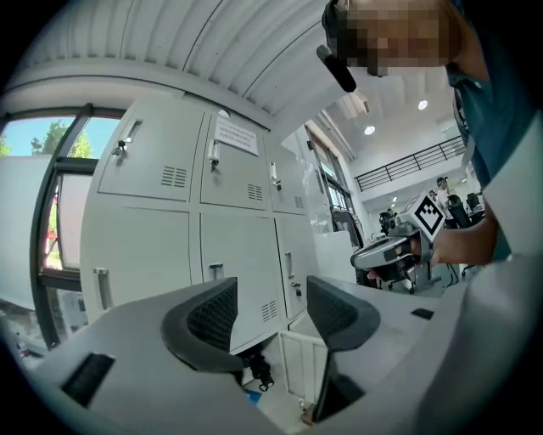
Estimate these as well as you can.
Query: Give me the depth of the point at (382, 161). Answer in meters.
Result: 4.602 m.
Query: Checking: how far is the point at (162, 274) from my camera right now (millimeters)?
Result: 252 mm.
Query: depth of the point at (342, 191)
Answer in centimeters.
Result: 454.2 cm.
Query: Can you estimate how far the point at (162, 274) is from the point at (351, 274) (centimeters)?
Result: 123.3 cm.
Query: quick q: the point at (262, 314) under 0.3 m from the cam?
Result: No.
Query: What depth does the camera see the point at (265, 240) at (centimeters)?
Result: 50.1 cm.
